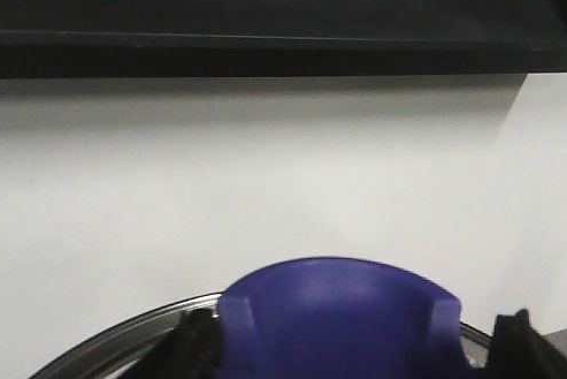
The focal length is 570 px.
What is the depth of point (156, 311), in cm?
19.3
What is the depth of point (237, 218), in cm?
40.2
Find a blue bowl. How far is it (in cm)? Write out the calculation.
Position in the image: (346, 368)
Edges: (223, 356), (470, 365)
Span in pixels = sqrt((470 - 223)^2 + (365 - 356)^2) = 247 px
Real span: about 5.2 cm
Depth = focal length * real span / span in pixels = 570 * 5.2 / 247 = 12.0 cm
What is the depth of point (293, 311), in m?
0.14
